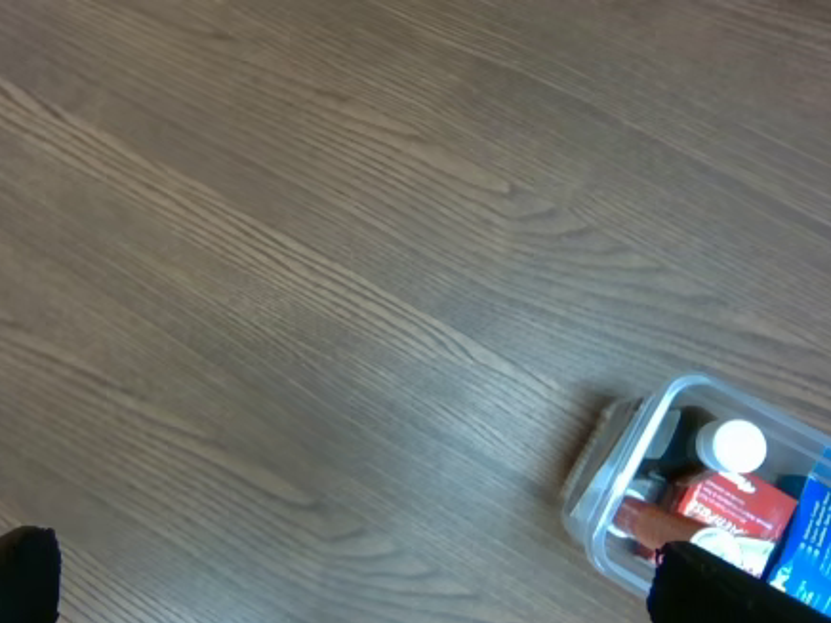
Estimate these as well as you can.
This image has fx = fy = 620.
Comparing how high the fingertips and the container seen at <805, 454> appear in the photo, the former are lower.
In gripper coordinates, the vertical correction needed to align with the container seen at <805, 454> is 15 centimeters down.
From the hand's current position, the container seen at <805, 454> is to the right.
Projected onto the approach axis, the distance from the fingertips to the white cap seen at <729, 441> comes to 21 centimeters.
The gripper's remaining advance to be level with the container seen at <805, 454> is 24 centimeters.
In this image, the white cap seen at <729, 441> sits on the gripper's right.
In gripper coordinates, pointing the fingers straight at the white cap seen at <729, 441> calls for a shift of 21 centimeters right and 13 centimeters down.
